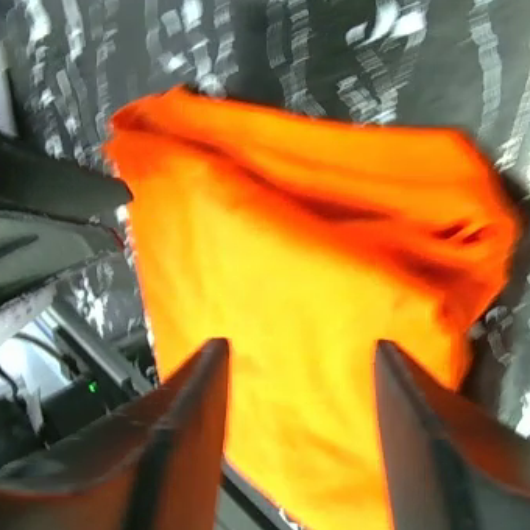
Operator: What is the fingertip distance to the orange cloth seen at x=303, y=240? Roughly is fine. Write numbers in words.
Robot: one hundred thirteen millimetres
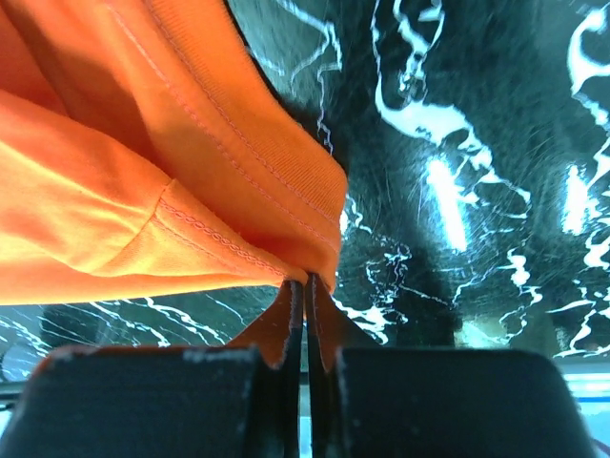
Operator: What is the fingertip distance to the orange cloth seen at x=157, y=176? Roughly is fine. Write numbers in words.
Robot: sixty-eight millimetres
